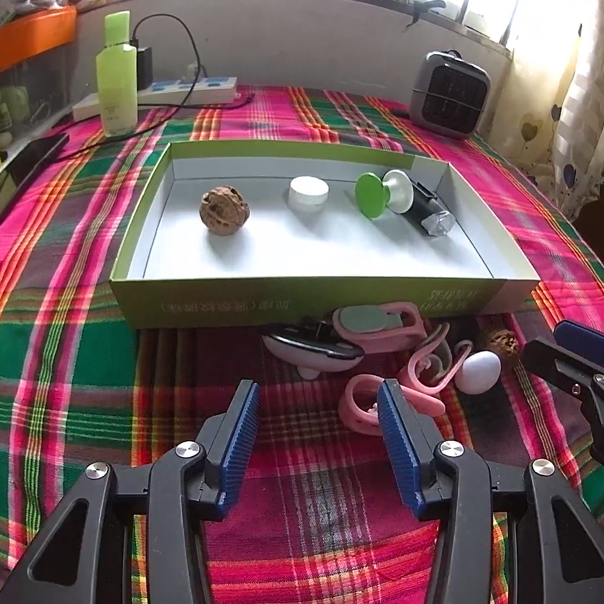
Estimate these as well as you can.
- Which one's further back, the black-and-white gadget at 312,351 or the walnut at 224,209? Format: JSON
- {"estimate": "walnut"}
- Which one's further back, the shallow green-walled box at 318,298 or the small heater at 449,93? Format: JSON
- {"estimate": "small heater"}
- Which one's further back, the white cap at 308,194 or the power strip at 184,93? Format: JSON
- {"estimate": "power strip"}
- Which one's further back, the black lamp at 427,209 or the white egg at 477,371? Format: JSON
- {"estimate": "black lamp"}
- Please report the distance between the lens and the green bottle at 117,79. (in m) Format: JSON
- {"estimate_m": 0.226}
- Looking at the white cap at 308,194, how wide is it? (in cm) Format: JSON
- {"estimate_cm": 2.7}
